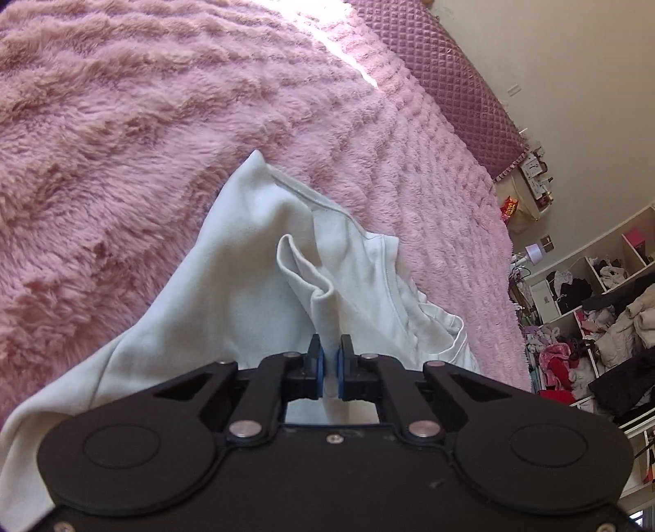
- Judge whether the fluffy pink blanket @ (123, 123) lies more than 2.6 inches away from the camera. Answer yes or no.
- yes
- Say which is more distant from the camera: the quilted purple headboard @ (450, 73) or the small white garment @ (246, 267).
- The quilted purple headboard, by depth.
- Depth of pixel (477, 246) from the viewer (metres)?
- Depth: 0.990 metres.
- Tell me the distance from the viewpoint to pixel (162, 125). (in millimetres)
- Pixel (162, 125) sits about 183 millimetres away.
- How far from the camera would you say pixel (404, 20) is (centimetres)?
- The depth is 121.3 centimetres.
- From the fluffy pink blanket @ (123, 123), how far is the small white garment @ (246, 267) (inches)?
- It's about 5.3 inches.
